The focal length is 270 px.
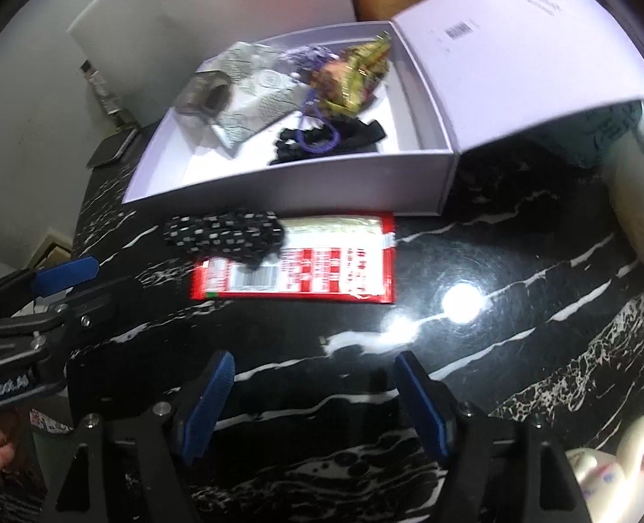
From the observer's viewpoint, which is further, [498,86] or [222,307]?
[222,307]

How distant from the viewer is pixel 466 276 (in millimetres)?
146

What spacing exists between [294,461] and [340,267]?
12.2 cm

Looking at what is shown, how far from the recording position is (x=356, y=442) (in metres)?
0.125

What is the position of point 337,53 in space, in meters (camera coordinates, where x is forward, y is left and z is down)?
(0.173, -0.015, -0.174)

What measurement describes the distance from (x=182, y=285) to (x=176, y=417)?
0.143 metres

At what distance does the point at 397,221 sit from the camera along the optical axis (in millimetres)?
169

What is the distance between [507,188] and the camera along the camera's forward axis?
16.1 centimetres

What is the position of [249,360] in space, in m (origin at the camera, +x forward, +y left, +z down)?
(0.155, 0.045, 0.062)

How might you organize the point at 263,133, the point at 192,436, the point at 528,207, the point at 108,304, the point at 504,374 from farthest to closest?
1. the point at 263,133
2. the point at 528,207
3. the point at 504,374
4. the point at 108,304
5. the point at 192,436

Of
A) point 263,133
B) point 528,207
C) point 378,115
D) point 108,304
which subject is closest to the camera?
point 108,304

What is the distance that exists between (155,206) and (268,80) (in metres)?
0.149

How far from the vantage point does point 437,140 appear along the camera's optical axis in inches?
5.20

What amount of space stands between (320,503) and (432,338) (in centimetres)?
12.3

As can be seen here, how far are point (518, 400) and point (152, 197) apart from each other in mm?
268

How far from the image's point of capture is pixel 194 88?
19.5cm

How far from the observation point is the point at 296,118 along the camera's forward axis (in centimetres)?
22.4

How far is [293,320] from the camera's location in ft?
0.523

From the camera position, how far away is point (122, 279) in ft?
0.341

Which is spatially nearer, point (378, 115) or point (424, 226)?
point (424, 226)

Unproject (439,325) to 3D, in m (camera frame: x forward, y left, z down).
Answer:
(0.140, -0.068, 0.036)

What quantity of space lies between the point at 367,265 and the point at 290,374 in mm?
79

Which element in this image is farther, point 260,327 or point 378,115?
point 378,115
